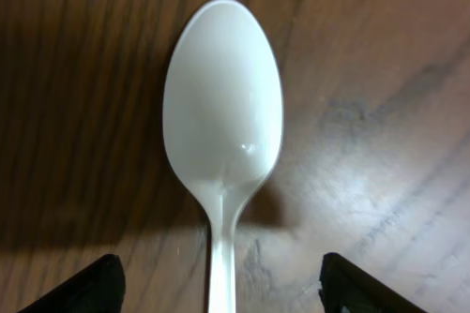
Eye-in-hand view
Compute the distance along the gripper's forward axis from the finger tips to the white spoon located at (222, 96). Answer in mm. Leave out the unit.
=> 24
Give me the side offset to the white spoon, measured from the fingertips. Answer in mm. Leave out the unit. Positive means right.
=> +2
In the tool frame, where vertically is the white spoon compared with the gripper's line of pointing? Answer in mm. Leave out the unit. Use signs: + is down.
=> -52
